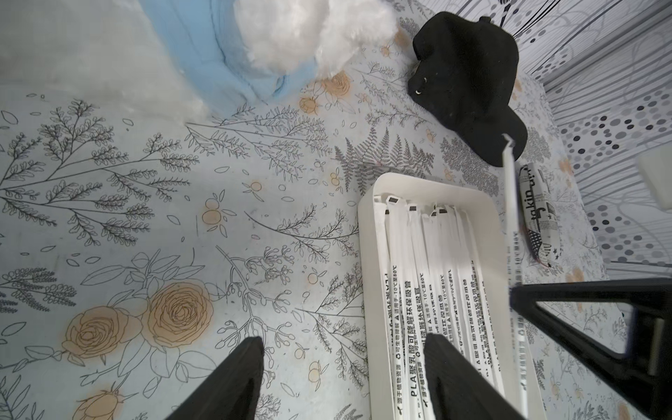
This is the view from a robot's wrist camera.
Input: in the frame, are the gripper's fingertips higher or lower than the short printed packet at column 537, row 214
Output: In the frame, the gripper's fingertips appear lower than the short printed packet at column 537, row 214.
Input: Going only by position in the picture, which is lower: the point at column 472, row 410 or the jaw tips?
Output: The point at column 472, row 410 is lower in the picture.
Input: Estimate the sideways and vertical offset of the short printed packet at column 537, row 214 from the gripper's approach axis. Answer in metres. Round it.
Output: Shift 0.31 m right and 0.08 m down.
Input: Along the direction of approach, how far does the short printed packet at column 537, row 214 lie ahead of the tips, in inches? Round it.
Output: It's 10 in.
